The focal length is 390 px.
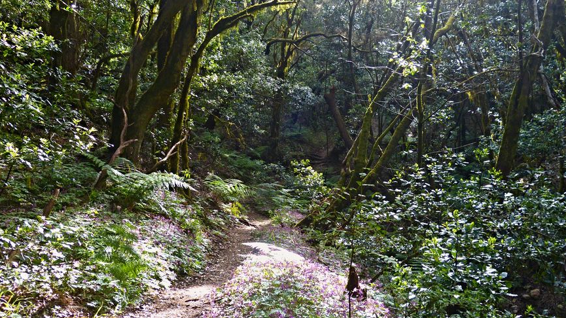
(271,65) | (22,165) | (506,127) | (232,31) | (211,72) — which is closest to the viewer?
(22,165)

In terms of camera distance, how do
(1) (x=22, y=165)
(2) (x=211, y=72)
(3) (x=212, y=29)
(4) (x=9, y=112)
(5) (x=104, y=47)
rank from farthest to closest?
(2) (x=211, y=72) > (5) (x=104, y=47) > (3) (x=212, y=29) > (1) (x=22, y=165) > (4) (x=9, y=112)

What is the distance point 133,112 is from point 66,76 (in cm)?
163

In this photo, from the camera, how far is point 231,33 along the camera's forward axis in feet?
56.3

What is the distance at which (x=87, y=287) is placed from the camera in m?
4.50

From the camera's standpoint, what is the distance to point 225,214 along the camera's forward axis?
1234 centimetres

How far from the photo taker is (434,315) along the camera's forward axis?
178 inches

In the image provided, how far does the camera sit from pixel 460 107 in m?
18.0

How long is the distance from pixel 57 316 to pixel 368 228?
15.2 feet

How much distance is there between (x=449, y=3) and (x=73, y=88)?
11672 mm

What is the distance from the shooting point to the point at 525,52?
388 inches

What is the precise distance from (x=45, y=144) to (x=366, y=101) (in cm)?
1803

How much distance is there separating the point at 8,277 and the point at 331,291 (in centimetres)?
365

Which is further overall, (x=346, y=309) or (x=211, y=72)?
(x=211, y=72)

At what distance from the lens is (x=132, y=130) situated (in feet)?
27.8

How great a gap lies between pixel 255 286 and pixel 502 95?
11.7 meters

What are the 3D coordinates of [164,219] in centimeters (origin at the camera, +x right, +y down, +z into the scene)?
(-249, 127, 817)

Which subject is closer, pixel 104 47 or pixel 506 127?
pixel 506 127

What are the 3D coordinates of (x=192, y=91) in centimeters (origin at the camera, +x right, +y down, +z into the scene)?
(-301, -224, 1284)

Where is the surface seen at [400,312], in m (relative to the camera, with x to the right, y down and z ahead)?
(1.44, 1.88, 4.87)

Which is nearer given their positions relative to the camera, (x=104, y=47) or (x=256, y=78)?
(x=104, y=47)

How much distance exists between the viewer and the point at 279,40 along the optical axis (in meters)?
18.8

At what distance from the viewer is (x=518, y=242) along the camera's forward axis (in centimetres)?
555
